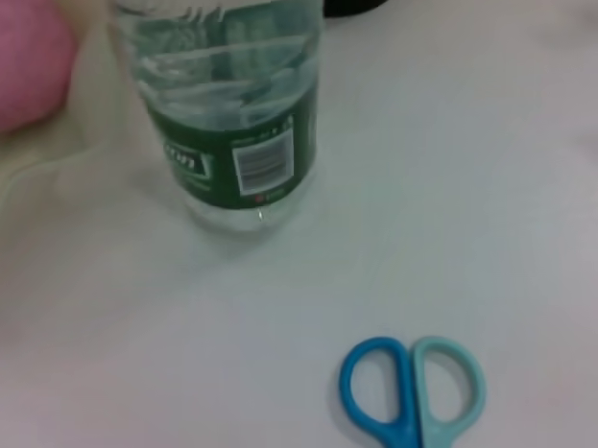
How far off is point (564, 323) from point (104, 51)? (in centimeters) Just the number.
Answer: 20.8
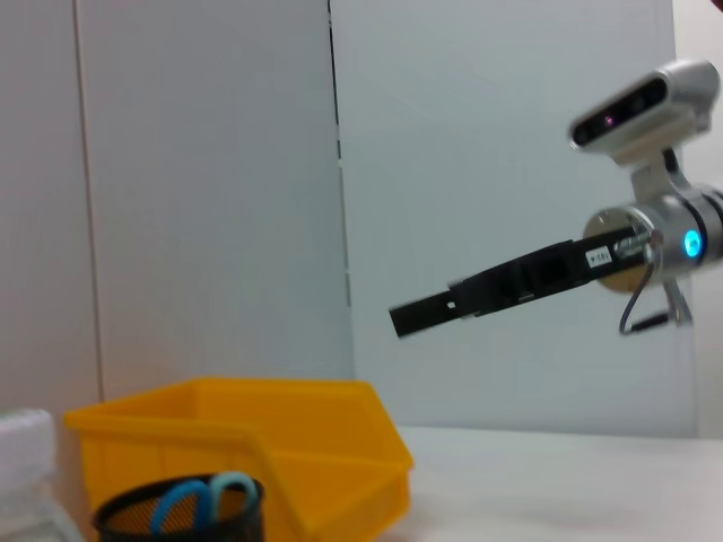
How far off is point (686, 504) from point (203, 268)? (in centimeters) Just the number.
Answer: 46.2
